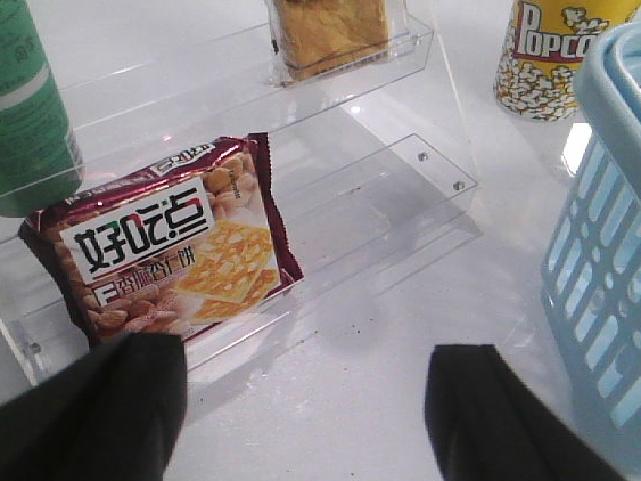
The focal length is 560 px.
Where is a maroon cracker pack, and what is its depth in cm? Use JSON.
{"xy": [171, 249], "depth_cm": 32.7}
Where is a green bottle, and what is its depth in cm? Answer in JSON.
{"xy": [11, 136], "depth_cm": 28.3}
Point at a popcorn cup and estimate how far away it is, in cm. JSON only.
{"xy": [550, 32], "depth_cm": 49.4}
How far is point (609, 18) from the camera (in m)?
0.471
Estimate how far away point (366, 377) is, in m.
0.378
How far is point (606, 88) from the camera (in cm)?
28.0
